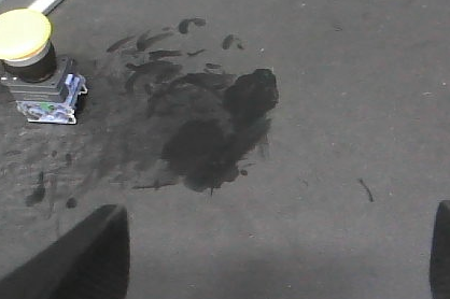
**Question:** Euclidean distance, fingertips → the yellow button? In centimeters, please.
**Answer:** That's about 25.9 cm.

